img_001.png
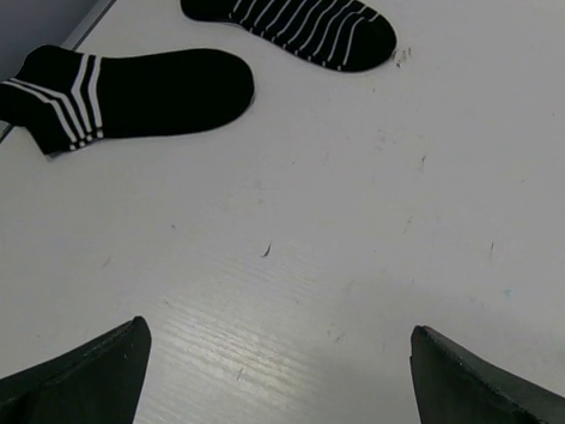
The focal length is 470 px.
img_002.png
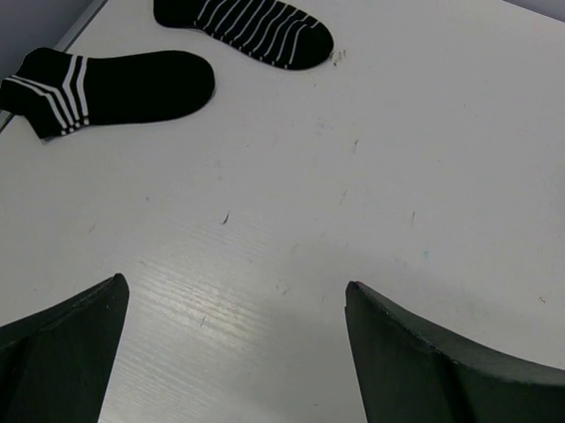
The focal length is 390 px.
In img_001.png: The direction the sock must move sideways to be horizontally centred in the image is right.
